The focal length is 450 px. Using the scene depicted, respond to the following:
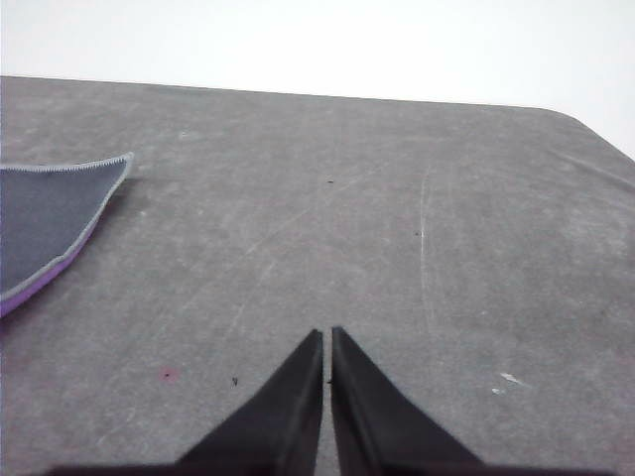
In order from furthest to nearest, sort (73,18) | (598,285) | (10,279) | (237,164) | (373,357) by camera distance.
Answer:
(73,18) → (237,164) → (598,285) → (10,279) → (373,357)

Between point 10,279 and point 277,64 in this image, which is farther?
point 277,64

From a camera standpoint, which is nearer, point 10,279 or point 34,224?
point 10,279

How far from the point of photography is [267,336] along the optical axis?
0.899ft

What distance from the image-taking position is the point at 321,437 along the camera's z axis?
0.22 m

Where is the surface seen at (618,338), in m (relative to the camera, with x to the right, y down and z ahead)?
(0.190, 0.066, 0.293)

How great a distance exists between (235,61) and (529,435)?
61.7 cm

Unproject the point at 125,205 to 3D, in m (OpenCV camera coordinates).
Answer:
(-0.173, -0.027, 0.388)

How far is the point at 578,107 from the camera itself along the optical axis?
2.337 feet

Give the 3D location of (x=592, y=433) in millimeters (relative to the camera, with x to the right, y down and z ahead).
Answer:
(138, 102, 234)

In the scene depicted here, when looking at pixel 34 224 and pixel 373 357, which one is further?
pixel 34 224

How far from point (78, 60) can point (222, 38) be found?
0.714 ft

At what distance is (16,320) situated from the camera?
27.2 cm

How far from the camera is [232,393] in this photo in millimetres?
239

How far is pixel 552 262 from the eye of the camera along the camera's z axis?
0.36m

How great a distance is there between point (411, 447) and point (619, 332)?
0.29 m

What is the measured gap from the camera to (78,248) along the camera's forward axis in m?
0.33

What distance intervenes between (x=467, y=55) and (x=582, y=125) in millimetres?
196

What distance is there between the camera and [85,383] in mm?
239

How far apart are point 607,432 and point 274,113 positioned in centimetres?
51.1

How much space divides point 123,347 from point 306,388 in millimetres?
207

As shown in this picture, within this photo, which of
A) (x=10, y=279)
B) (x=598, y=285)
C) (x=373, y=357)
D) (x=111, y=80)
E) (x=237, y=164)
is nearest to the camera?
(x=373, y=357)

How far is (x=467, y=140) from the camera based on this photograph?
0.57 metres
